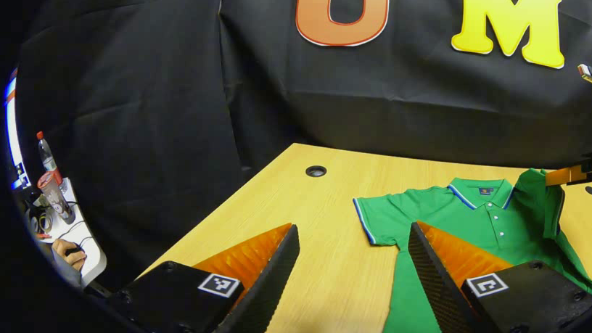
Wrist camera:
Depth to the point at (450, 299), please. 0.064 m.
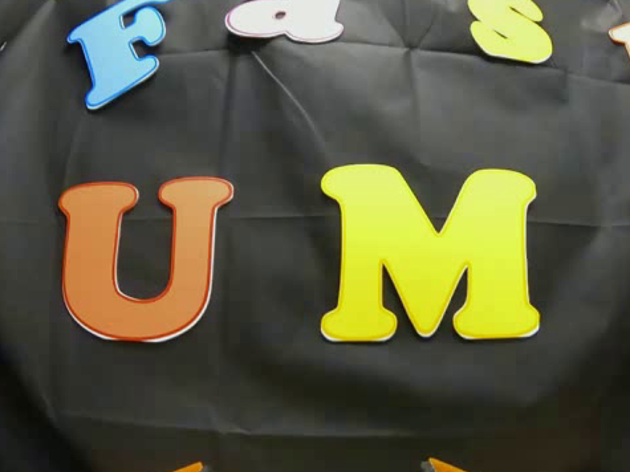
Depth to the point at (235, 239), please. 0.635 m.
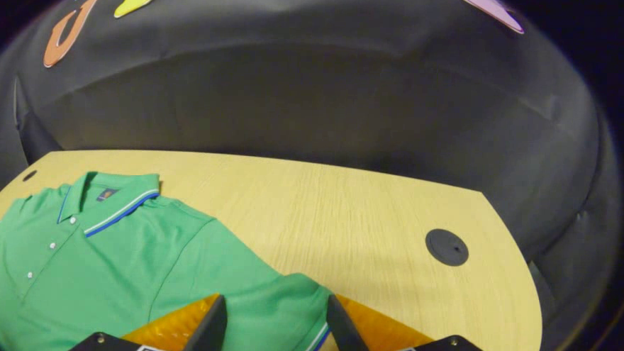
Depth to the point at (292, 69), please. 0.257 m.
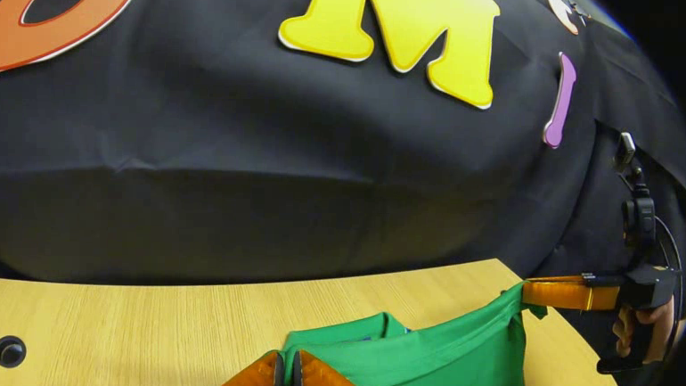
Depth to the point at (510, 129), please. 0.412 m.
